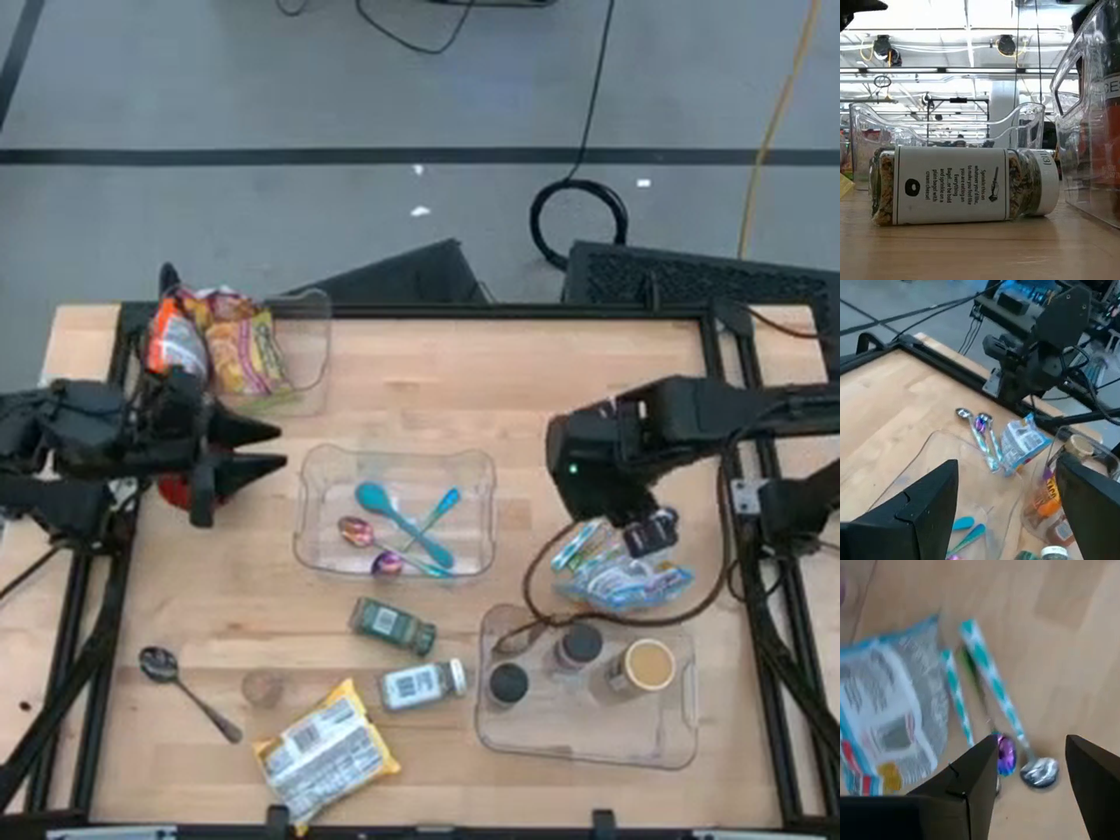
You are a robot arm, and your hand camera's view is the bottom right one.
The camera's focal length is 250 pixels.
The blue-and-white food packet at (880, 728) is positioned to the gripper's left.
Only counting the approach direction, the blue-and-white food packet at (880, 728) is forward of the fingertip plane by 6 cm.
